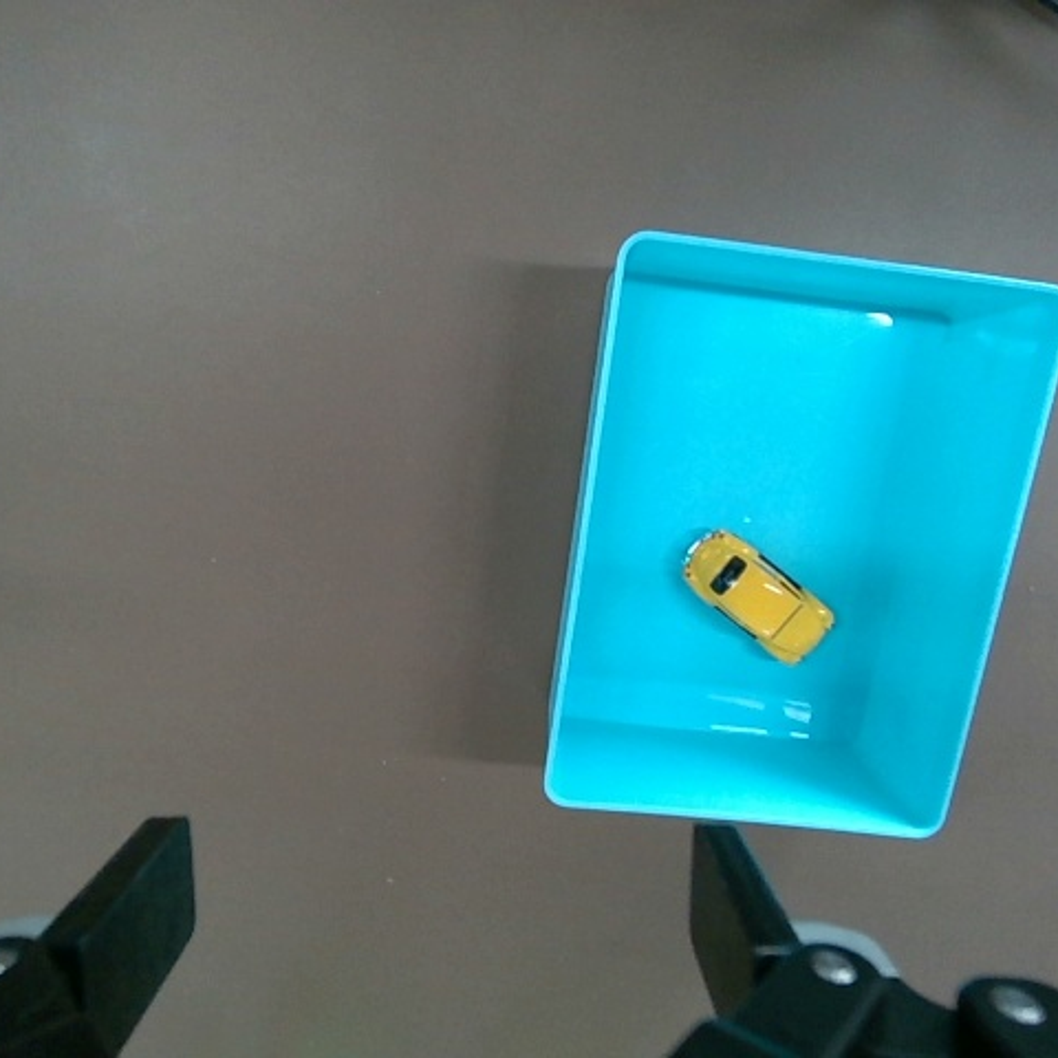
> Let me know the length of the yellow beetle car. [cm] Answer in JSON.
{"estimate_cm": 10.2}
